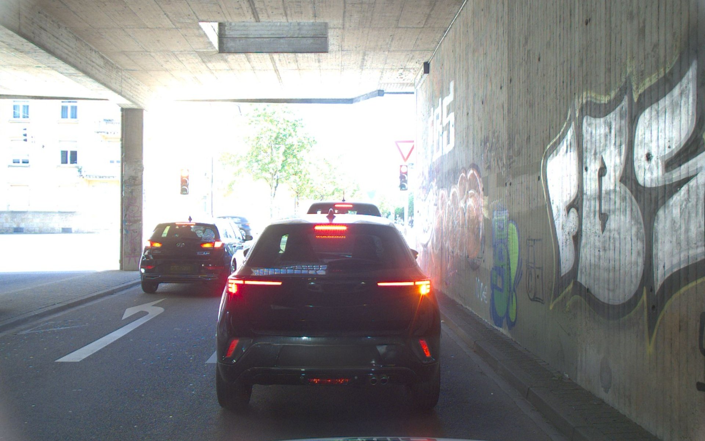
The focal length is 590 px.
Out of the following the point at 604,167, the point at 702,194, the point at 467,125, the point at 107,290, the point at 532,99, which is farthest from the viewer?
the point at 107,290

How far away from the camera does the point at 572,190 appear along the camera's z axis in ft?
18.2

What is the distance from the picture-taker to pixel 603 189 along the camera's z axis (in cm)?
496

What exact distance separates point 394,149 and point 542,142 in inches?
533

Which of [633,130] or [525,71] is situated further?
[525,71]

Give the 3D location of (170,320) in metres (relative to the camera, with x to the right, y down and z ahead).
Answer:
(-2.74, 1.44, 8.67)

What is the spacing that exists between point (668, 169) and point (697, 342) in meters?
1.09

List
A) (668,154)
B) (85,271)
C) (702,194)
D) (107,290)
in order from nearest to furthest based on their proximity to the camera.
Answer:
(702,194) → (668,154) → (107,290) → (85,271)

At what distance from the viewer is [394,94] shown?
1683 cm

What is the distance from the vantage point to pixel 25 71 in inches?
557

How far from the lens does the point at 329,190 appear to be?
258ft

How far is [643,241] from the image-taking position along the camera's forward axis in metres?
4.30

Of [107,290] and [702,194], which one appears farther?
[107,290]

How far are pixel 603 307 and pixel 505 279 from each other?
9.19ft

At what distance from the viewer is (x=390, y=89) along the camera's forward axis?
16.5 meters

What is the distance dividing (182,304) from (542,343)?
654 cm

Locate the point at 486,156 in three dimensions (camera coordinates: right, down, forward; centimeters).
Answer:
(186, -84, 862)

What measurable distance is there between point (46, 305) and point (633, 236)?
8655mm

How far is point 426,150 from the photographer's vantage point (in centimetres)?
1435

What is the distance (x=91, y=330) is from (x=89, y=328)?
222 millimetres

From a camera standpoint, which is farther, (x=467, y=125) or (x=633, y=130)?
(x=467, y=125)

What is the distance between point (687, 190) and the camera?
3.73 meters

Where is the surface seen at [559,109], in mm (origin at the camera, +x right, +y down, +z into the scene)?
(1997, -1013, 5886)
